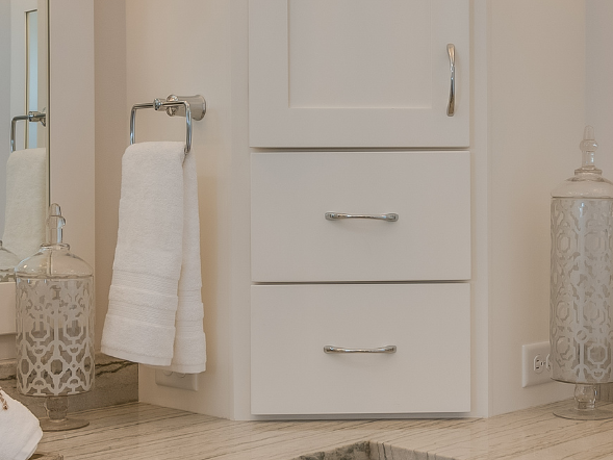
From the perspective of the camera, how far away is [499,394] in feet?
6.03

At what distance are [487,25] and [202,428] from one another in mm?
816

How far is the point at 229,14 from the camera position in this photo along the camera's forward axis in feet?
5.92

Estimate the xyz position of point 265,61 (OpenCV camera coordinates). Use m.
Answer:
(-0.06, -0.28, 1.78)

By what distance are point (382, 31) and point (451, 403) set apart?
2.06 ft

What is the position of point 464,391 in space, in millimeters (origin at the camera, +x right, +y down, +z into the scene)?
(266, 268, 1795)

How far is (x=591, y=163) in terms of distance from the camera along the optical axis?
71.2 inches

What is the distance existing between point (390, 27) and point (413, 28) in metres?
0.04

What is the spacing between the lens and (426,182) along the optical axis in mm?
1794

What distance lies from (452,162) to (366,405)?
1.40 feet

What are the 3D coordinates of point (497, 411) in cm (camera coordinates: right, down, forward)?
(33, 31, 183)

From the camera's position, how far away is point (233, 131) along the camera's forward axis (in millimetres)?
1812

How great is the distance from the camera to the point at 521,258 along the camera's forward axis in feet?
6.18

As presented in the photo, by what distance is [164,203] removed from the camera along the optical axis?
1798 millimetres

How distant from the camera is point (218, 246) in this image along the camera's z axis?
1844mm

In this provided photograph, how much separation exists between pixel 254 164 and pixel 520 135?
47cm

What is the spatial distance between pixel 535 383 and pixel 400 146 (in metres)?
0.49

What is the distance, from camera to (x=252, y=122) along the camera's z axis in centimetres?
179
